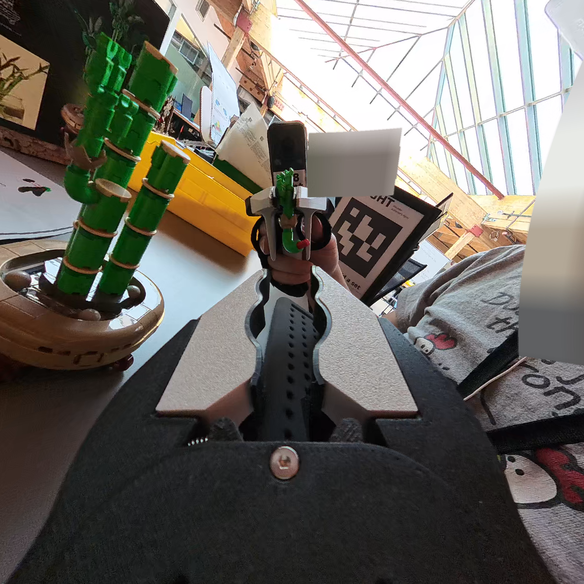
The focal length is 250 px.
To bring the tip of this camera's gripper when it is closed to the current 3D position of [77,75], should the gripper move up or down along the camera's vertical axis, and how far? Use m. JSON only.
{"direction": "up", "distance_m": 0.273}

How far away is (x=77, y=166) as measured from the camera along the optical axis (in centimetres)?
10.4

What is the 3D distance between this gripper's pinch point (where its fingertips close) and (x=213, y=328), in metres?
0.074

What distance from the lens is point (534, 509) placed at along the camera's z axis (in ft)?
0.499

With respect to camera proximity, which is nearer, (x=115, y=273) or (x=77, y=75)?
(x=115, y=273)

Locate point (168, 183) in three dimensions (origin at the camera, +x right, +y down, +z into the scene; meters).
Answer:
(-0.069, -0.061, 0.138)

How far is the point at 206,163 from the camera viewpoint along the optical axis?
619 millimetres

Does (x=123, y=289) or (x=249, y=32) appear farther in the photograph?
(x=249, y=32)

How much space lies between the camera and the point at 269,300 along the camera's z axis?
0.446 meters

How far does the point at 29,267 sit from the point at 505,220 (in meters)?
6.712

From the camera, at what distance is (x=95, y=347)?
13.4cm

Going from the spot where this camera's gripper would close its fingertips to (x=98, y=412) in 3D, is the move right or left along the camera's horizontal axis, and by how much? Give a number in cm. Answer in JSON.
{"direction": "left", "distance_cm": 12.1}

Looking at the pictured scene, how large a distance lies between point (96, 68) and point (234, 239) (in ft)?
1.462

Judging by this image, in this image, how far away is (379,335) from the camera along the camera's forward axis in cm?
8.6

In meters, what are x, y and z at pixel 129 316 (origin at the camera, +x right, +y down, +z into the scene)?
(-0.104, 0.016, 0.157)

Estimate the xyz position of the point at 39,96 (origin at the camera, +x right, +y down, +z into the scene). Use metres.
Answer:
(-0.322, -0.250, 0.313)

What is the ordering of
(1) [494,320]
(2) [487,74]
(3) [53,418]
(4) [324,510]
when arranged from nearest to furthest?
(4) [324,510] < (3) [53,418] < (1) [494,320] < (2) [487,74]

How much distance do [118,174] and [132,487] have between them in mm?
152

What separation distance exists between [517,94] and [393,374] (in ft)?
22.777

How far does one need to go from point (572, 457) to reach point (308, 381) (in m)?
0.202

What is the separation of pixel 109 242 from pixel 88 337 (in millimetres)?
53

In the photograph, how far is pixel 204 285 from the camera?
1.148ft

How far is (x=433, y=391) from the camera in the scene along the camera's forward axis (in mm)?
68

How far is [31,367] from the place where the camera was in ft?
0.493

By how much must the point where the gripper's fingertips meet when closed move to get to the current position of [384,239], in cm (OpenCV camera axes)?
(23.0, -11.7, 45.7)

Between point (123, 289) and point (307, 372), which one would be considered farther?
point (307, 372)

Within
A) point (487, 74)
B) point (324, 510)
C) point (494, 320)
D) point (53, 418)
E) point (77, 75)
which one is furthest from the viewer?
point (487, 74)
